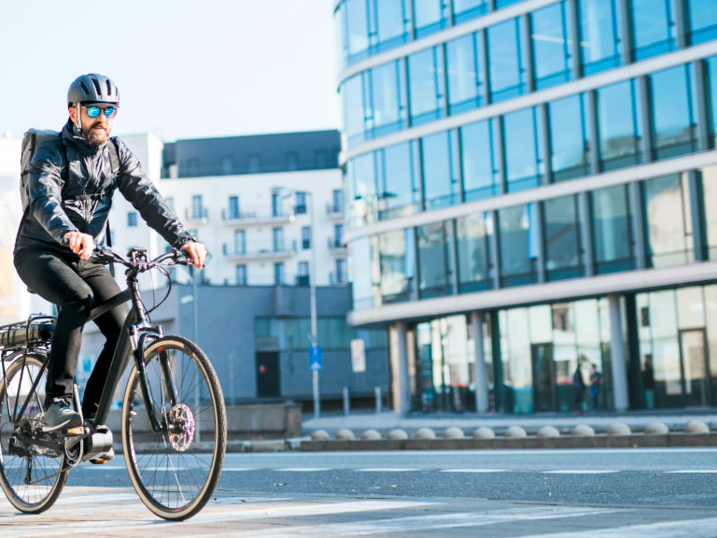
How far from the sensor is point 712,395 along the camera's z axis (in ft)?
110

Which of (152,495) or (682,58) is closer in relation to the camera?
(152,495)

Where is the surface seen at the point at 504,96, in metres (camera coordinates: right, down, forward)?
(5.07, -5.98, 39.89)

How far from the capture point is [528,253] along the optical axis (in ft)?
127

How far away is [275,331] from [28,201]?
60.1m

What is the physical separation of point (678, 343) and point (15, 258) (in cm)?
3090

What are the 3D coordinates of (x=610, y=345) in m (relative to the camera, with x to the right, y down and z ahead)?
(8.02, 2.43, 36.67)

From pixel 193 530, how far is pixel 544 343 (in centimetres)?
3468

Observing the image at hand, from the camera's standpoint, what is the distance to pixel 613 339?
120 feet

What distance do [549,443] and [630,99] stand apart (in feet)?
64.8

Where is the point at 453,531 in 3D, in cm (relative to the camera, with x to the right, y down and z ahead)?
(39, 107, 468)

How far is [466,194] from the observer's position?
4100 centimetres

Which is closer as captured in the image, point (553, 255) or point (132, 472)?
point (132, 472)

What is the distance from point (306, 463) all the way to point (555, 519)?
1071 centimetres

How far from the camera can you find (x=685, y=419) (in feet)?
96.5

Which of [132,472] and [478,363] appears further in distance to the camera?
[478,363]

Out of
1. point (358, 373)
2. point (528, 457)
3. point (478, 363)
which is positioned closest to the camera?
point (528, 457)

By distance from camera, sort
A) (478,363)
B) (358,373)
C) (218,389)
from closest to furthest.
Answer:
1. (218,389)
2. (478,363)
3. (358,373)

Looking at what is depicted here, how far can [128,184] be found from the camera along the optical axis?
19.1 ft

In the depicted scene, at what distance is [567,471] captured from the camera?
10.5m

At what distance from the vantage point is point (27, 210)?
223 inches

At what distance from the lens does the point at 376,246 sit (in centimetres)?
4441

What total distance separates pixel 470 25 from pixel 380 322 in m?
11.9
